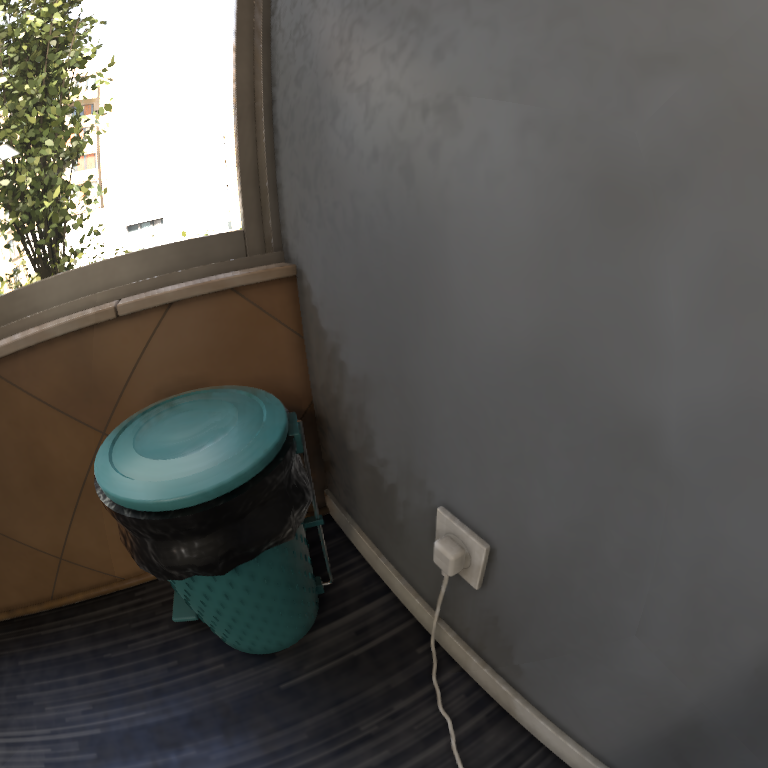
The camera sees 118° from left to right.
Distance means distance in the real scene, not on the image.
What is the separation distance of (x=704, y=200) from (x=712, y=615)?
265 millimetres

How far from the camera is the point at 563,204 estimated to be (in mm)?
196

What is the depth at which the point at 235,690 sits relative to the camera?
0.436m

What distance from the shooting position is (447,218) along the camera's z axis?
28.7 centimetres

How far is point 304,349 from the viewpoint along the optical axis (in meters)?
0.683

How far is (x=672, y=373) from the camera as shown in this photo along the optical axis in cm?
16.7

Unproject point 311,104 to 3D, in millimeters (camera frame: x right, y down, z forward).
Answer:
(-102, -394, 414)

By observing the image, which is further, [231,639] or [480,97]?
[231,639]

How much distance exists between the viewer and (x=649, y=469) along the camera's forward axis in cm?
19.2

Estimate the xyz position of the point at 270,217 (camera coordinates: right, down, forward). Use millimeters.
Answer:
(-208, -306, 614)

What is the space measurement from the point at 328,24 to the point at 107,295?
536mm

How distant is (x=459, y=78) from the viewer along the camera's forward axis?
21.8cm

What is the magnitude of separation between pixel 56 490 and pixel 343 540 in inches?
23.95

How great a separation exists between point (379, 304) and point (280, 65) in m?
0.494

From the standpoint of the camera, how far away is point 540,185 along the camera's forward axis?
0.205m

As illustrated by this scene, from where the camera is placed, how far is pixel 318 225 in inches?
19.53

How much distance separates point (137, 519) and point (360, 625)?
0.448 meters

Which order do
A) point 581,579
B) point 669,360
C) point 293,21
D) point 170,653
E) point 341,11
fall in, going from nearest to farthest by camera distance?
point 669,360 → point 581,579 → point 341,11 → point 293,21 → point 170,653

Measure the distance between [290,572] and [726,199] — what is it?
0.596 m

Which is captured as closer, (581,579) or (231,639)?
(581,579)

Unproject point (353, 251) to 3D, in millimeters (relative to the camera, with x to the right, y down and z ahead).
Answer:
(-37, -162, 434)

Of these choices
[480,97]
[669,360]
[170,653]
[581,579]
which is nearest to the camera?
[669,360]

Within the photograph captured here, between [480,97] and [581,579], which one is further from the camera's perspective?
[581,579]
